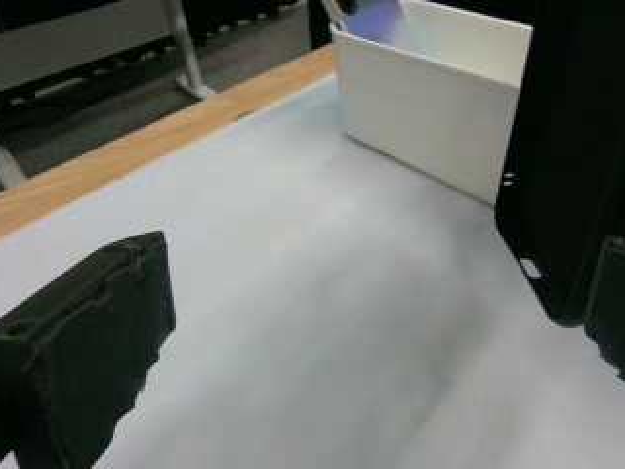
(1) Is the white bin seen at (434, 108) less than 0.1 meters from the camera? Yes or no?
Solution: no
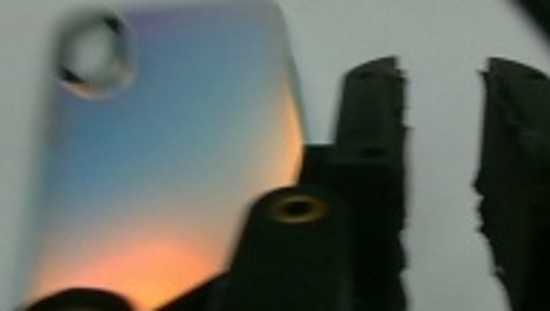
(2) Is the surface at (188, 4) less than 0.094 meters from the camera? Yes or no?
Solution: no
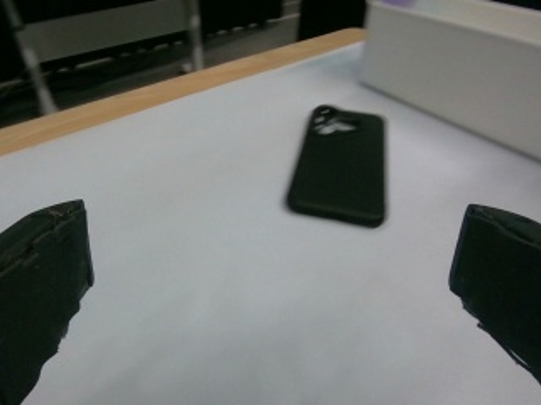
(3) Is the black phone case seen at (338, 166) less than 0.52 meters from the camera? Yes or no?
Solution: yes
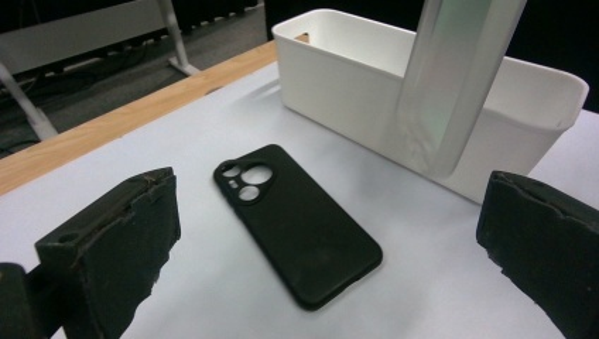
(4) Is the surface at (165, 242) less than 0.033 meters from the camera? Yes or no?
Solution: no
